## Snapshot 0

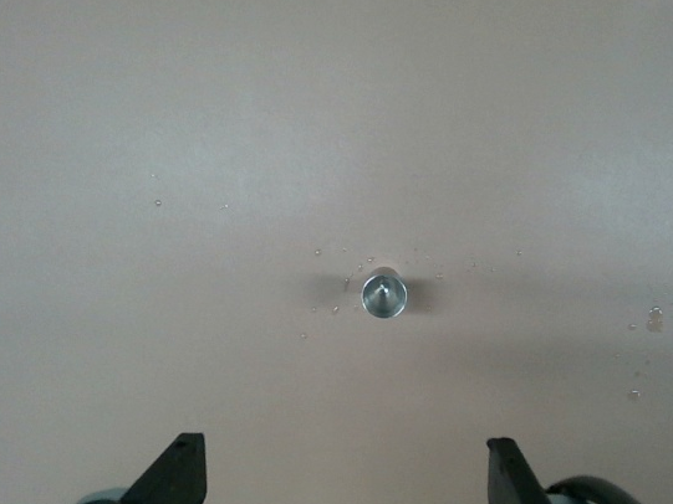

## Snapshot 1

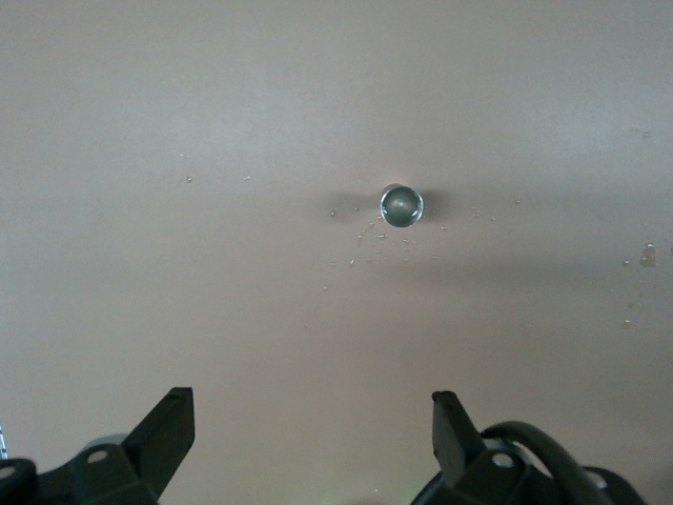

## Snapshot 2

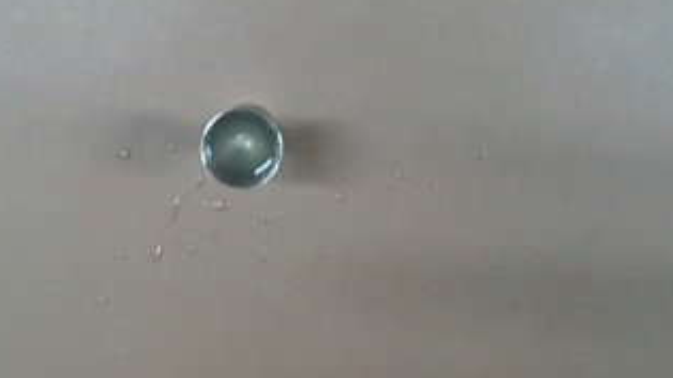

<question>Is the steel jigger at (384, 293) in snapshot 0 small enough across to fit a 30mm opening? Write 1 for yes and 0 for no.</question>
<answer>0</answer>
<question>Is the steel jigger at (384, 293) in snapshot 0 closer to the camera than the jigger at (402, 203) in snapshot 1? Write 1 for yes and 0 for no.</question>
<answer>0</answer>
